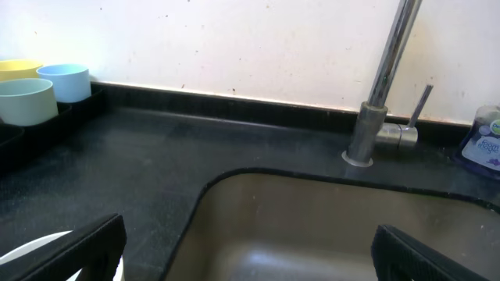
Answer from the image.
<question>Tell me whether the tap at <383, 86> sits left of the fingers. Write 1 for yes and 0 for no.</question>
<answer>0</answer>
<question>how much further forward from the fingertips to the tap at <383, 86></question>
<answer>282 mm</answer>
